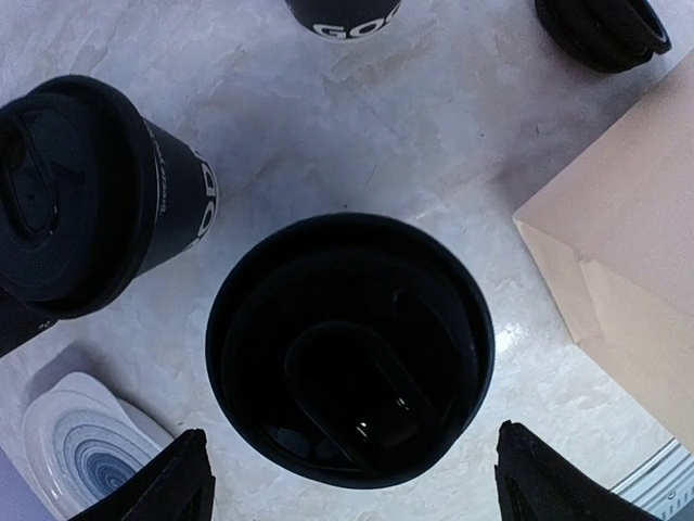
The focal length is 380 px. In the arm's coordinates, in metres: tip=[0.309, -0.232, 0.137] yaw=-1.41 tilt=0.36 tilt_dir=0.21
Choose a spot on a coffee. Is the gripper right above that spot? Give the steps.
Coffee: at (87, 195)
Spot straight below the gripper: (353, 438)
Offset right in the image ~ -0.076 m
Offset up in the image ~ 0.072 m
Image right, in the arm's axes = (cos(yaw), sin(yaw)) = (cos(-1.41), sin(-1.41)) = (0.160, -0.987)
Image up, in the arm's axes = (-sin(yaw), cos(yaw)) = (0.987, 0.160)
Move = offset right * image right + offset up * image up = -0.076 * (0.160, -0.987) + 0.072 * (0.987, 0.160) = (0.059, 0.087) m
New position = tip + move = (0.309, -0.232) + (0.059, 0.087) = (0.368, -0.145) m
Distance to move = sqrt(0.059**2 + 0.087**2) = 0.105 m
Lined up (within 0.02 m)? 0.105 >= 0.02, so no
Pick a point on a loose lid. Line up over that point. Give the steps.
Loose lid: at (602, 33)
Spot straight below the gripper: (353, 438)
Offset right in the image ~ 0.144 m
Offset up in the image ~ 0.168 m
Image right, in the arm's axes = (cos(yaw), sin(yaw)) = (cos(-1.41), sin(-1.41)) = (0.160, -0.987)
Image up, in the arm's axes = (-sin(yaw), cos(yaw)) = (0.987, 0.160)
Move = offset right * image right + offset up * image up = 0.144 * (0.160, -0.987) + 0.168 * (0.987, 0.160) = (0.189, -0.115) m
New position = tip + move = (0.309, -0.232) + (0.189, -0.115) = (0.498, -0.347) m
Distance to move = sqrt(0.189**2 + (-0.115)**2) = 0.221 m
Lined up before moving (within 0.02 m)? 0.221 >= 0.02, so no
